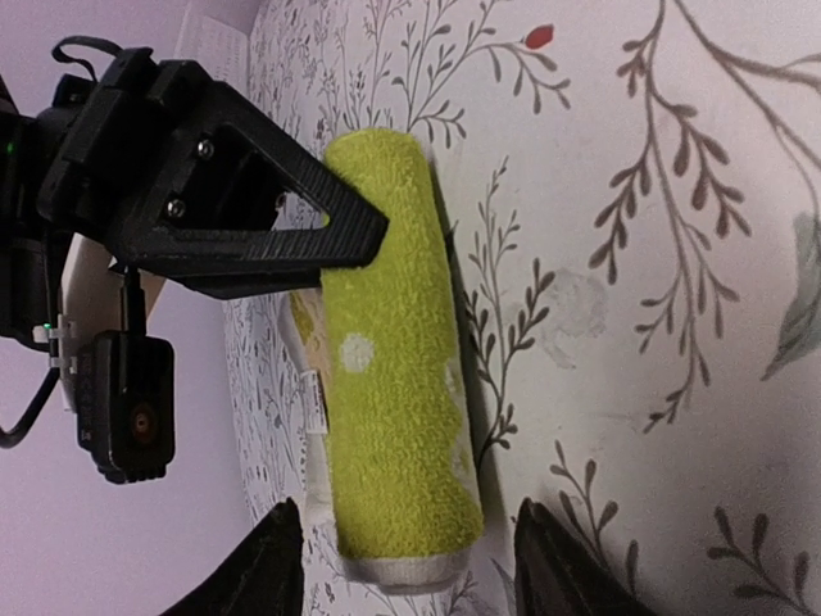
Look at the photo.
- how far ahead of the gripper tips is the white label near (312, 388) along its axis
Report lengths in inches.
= 5.5
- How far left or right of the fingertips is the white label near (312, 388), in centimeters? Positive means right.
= -5.6
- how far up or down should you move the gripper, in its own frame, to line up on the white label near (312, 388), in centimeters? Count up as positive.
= -6.4
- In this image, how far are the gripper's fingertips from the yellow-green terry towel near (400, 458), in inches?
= 0.6
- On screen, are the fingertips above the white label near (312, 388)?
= no
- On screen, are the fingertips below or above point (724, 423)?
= below
